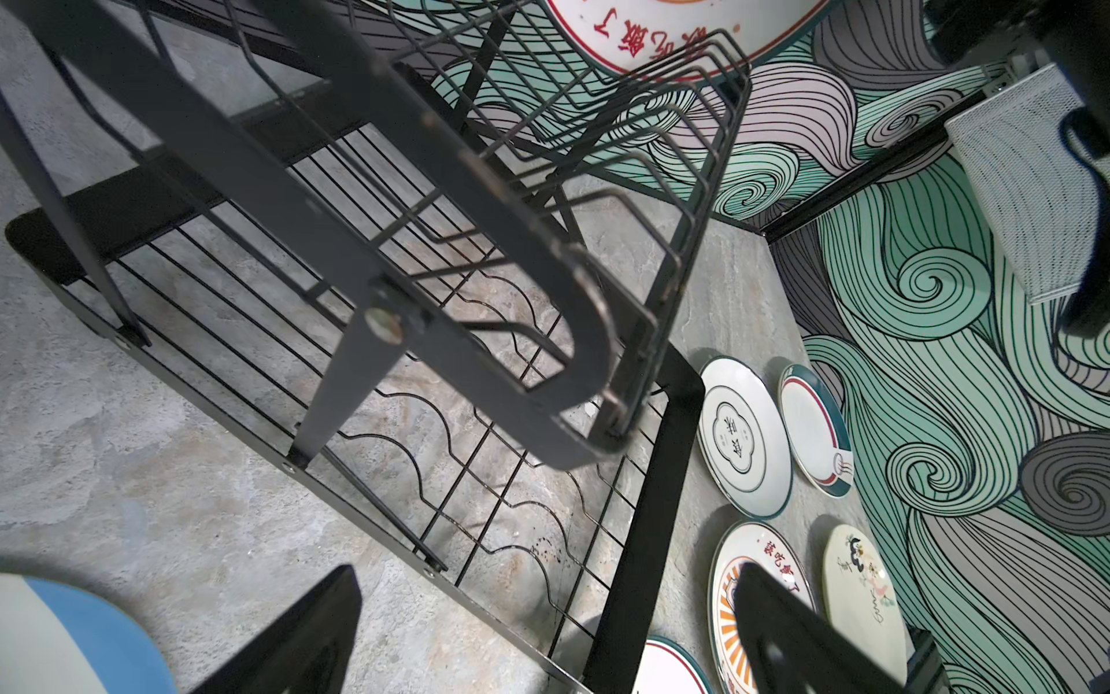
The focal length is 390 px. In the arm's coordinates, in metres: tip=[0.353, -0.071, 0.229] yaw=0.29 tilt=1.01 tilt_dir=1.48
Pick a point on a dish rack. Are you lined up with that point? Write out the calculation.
Dish rack: at (384, 318)
Where the gripper would land if lowered straight down: (384, 557)
Offset right in the picture ~ -0.049 m
Offset up in the picture ~ 0.041 m
Picture right, in the arm's axes = (cos(yaw), sin(yaw)) = (cos(0.29), sin(0.29)) = (0.958, 0.286)
Picture up, in the arm's axes = (-sin(yaw), cos(yaw)) = (-0.286, 0.958)
Move = offset right * picture right + offset up * picture up = -0.049 * (0.958, 0.286) + 0.041 * (-0.286, 0.958) = (-0.059, 0.025) m
Target = tip + move = (0.353, -0.071) + (-0.059, 0.025) = (0.294, -0.046) m
Length of the move = sqrt((-0.059)**2 + 0.025**2) = 0.064 m
Lined up (within 0.02 m)? 0.064 >= 0.02, so no
